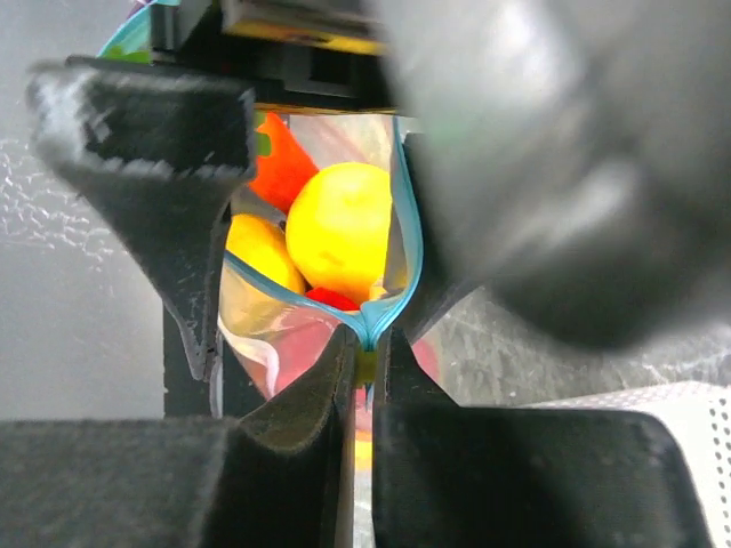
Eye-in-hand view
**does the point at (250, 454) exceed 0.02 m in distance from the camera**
Yes

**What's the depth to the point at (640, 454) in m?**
0.03 m

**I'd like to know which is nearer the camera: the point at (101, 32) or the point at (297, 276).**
The point at (297, 276)

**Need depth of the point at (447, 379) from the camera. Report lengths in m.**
0.49 m

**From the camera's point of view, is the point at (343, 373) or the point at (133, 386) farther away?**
The point at (133, 386)

